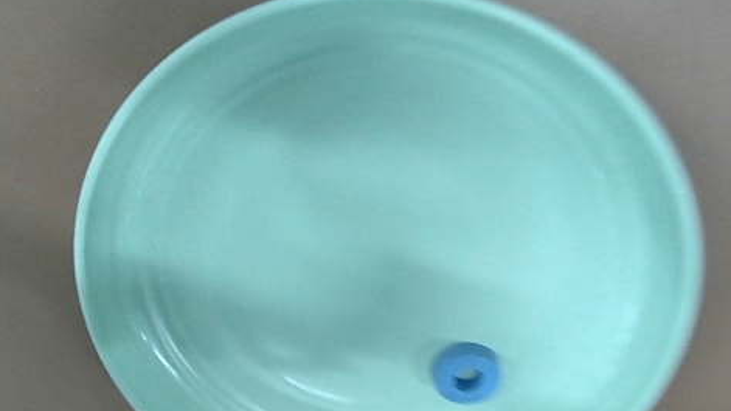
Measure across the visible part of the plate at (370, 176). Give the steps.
Real span: about 19.1 cm
Edge pixels: (86, 176), (698, 307)
Span in the image = sqrt((698 - 86)^2 + (307 - 176)^2) = 626 px
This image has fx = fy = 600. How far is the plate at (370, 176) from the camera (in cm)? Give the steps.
Distance = focal length * real span / span in the image = 600 * 19.1 / 626 = 18.3 cm
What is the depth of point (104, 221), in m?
0.190
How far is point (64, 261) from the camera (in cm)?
22.5
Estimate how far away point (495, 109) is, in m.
0.183
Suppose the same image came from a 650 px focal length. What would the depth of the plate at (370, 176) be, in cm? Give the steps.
Distance = focal length * real span / span in the image = 650 * 19.1 / 626 = 19.8 cm
